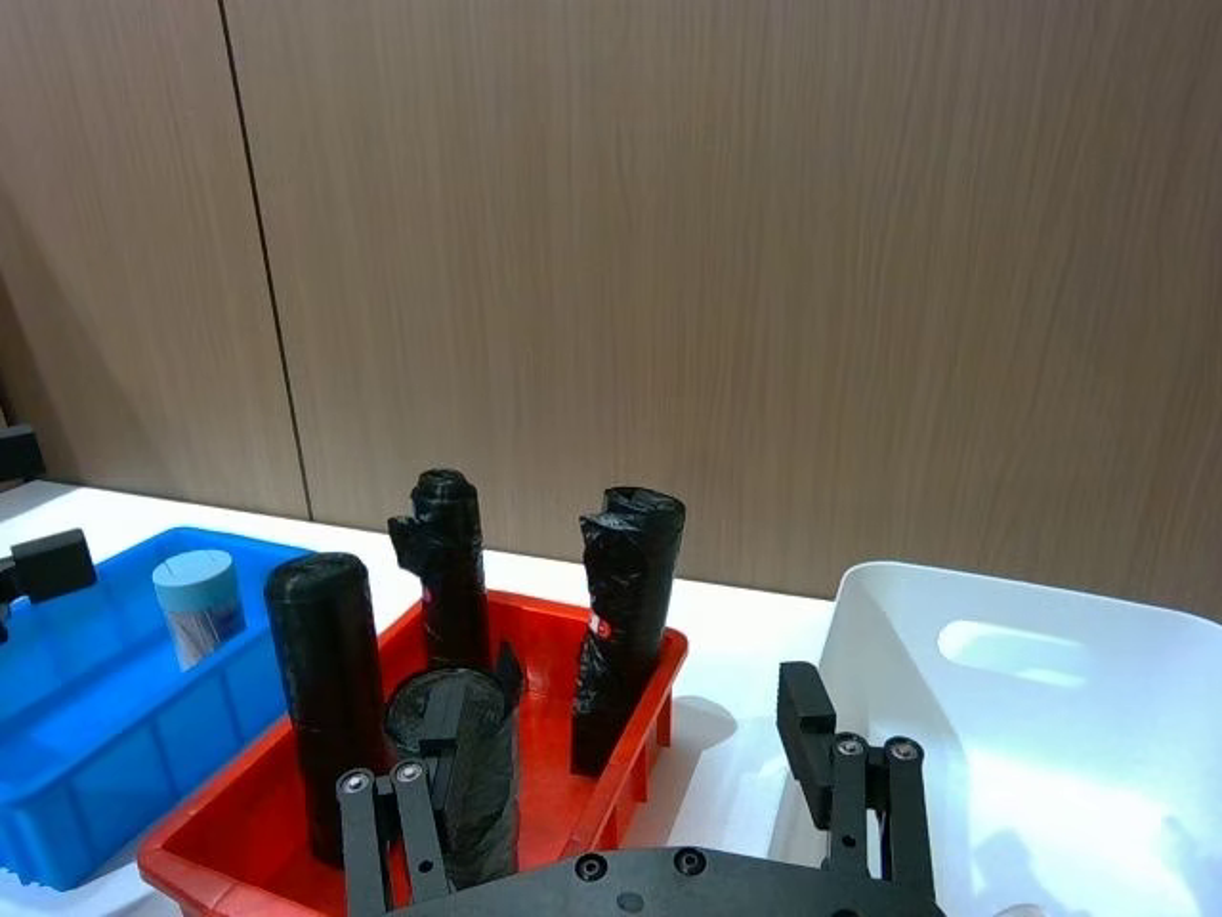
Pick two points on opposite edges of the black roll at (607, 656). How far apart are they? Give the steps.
Actual size ≈ 16.4 cm
Edge pixels: (587, 772), (638, 488)
Size in the image = √((638 - 587)² + (772 - 488)²) = 289 px
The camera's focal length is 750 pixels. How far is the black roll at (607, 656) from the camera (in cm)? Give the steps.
Distance = focal length × actual size / size in the image = 750 × 16.4 / 289 = 42.6 cm
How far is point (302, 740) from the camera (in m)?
0.351
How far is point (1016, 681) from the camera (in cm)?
42.7
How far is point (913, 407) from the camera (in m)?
0.547
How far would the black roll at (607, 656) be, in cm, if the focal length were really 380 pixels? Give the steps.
Distance = focal length × actual size / size in the image = 380 × 16.4 / 289 = 21.6 cm
